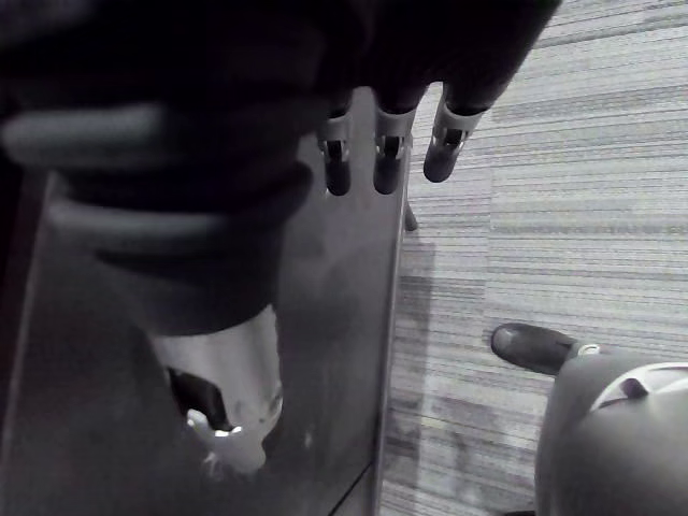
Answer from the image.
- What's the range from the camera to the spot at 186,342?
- 61 millimetres
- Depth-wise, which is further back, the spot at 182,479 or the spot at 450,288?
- The spot at 450,288
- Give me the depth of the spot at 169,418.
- 107 millimetres
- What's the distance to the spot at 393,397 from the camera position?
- 614 millimetres
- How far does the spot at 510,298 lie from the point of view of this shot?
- 562 millimetres
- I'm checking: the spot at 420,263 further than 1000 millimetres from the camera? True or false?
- False
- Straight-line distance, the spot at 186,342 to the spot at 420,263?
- 597 millimetres
